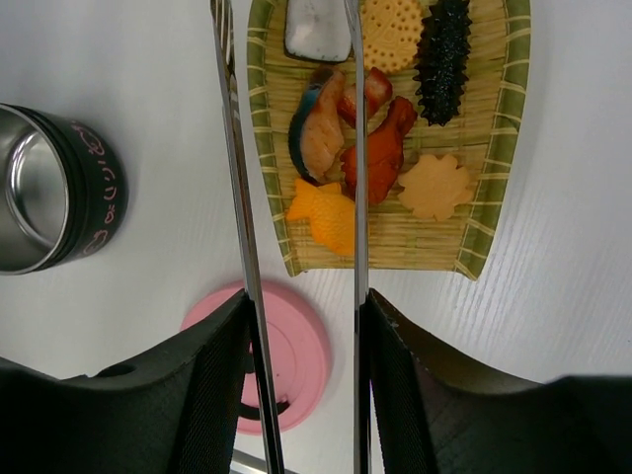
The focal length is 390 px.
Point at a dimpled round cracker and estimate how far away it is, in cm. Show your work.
Pixel: (393, 30)
Edge pixels: (363, 37), (420, 37)
Size in pixels = 420 - 363 = 57 px
Real size ≈ 3.5 cm
Distance from the camera = focal length · real size / size in pixels = 390 · 3.5 / 57 = 23.9 cm
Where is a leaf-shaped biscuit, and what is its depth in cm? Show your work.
Pixel: (433, 185)
Edge pixels: (411, 210), (458, 166)
Size in pixels = √((458 - 411)² + (210 - 166)²) = 64 px
Real size ≈ 3.8 cm
Distance from the camera = focal length · real size / size in pixels = 390 · 3.8 / 64 = 23.2 cm
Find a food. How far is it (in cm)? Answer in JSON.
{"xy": [383, 150], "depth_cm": 23.6}
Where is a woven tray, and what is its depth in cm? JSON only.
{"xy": [494, 197], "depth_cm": 23.2}
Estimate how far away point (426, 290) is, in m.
0.281
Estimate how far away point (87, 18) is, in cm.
29.7
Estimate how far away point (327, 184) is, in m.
0.260
